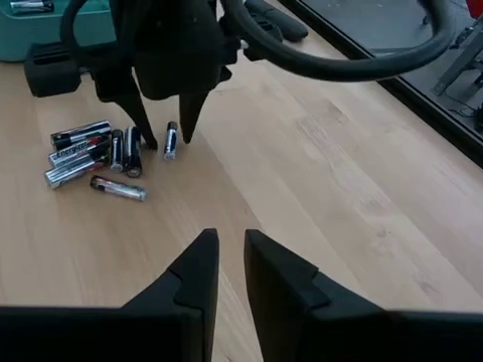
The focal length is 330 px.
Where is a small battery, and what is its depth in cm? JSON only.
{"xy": [131, 191], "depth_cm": 25.2}
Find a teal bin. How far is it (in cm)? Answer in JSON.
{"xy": [5, 31], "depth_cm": 30.0}
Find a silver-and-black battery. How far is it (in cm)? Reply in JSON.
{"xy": [117, 151], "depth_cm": 27.0}
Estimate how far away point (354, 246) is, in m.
0.267
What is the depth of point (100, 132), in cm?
28.1
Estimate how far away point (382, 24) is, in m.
3.368
